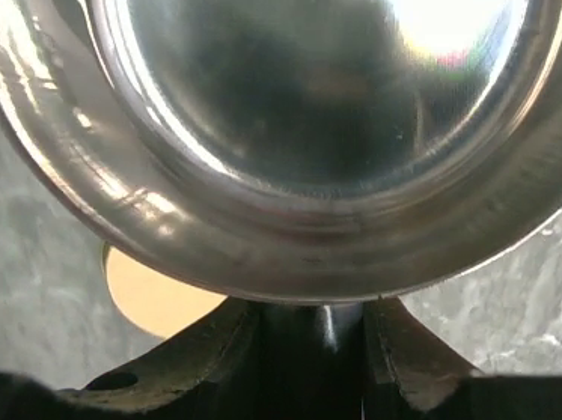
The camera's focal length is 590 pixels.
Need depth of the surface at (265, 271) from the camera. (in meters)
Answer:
Approximately 0.098 m.
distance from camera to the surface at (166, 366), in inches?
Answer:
About 3.3 in.
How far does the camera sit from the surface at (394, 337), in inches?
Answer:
It's roughly 3.6 in from the lens.
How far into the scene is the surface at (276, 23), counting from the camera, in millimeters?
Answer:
Its depth is about 106 mm.
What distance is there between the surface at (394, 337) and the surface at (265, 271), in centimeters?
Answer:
Around 2.3 cm.
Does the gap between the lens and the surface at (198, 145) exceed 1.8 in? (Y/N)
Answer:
Y
